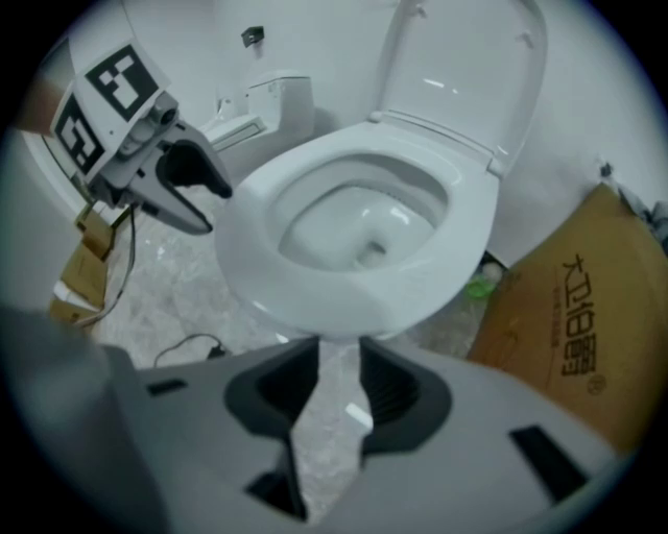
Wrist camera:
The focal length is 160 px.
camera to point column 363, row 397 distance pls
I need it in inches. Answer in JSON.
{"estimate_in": 16.2}
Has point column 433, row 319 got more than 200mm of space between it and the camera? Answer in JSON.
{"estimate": true}
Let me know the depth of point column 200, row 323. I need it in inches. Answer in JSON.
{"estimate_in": 20.1}
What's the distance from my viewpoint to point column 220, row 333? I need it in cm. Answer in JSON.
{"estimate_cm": 49.9}
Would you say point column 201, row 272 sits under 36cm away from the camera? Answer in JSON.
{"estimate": false}
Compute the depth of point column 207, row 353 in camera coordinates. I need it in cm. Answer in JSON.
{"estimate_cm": 45.7}
